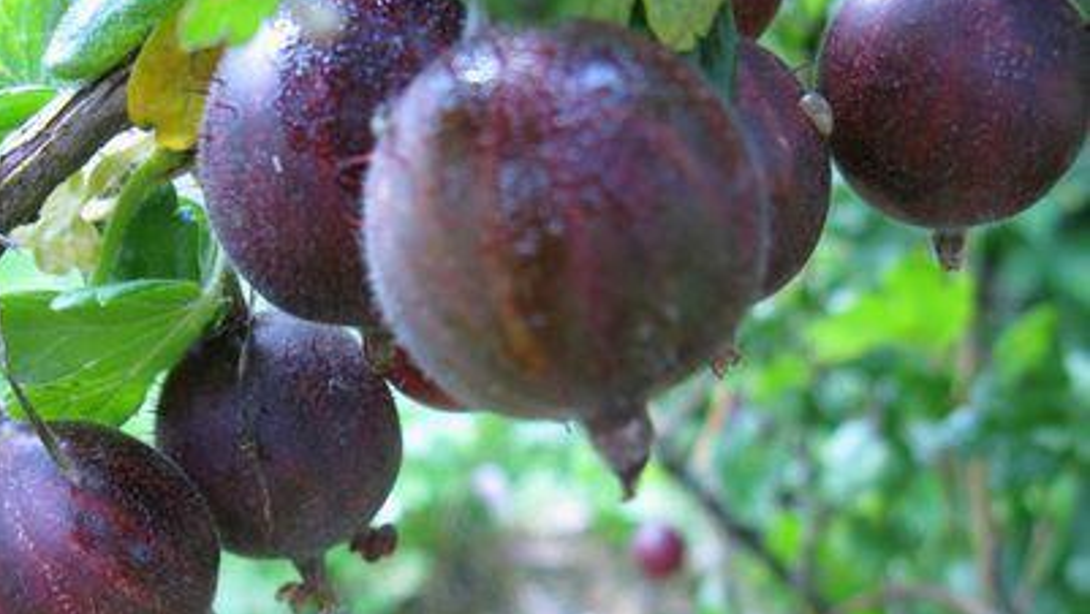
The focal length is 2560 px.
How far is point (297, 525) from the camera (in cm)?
16.4
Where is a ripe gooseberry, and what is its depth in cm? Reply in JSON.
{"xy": [564, 229], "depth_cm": 12.4}
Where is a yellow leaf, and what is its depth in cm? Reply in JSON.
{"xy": [169, 88], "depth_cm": 15.6}
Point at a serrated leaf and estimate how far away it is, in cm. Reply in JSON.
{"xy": [99, 343], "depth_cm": 16.4}
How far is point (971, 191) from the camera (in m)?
0.155
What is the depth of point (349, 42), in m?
0.139
